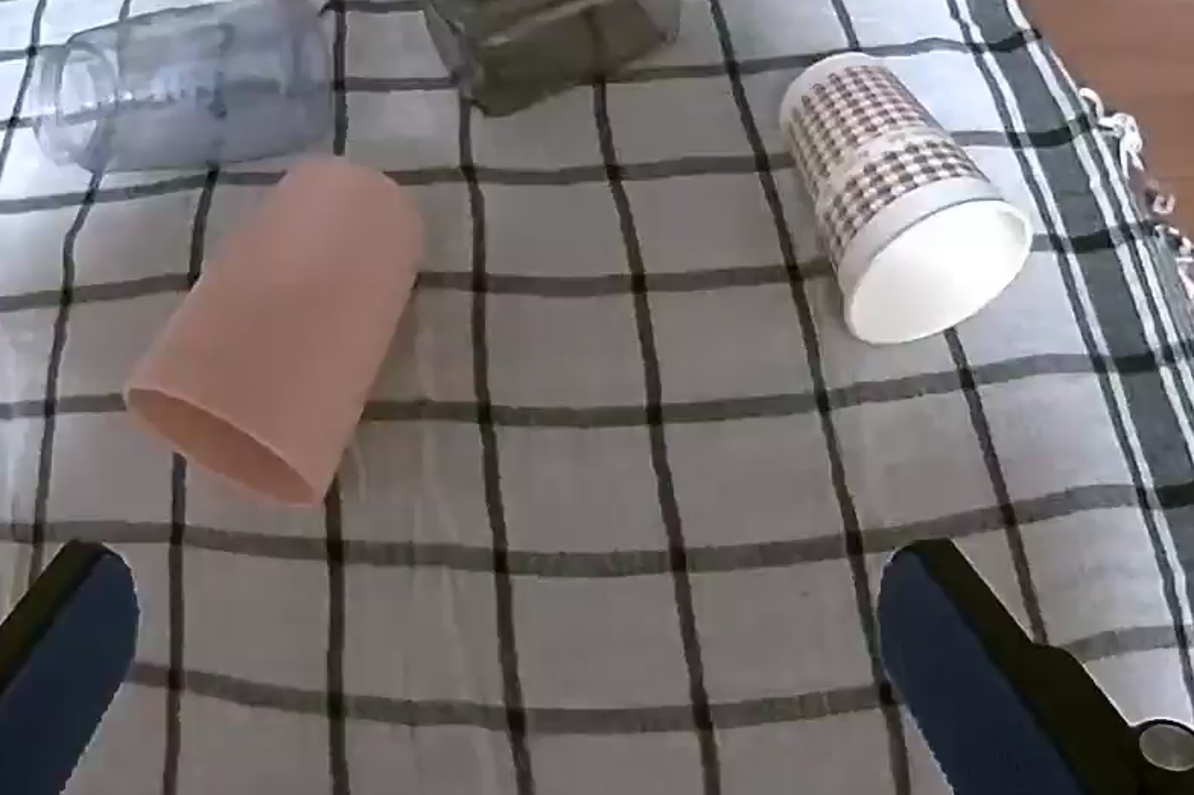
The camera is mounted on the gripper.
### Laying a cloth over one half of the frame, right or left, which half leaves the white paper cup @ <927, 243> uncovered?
left

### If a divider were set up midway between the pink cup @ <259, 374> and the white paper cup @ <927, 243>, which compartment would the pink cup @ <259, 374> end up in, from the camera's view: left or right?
left

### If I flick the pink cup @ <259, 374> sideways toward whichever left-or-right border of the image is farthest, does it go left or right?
right

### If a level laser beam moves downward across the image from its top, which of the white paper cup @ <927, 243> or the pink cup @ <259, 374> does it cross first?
the white paper cup

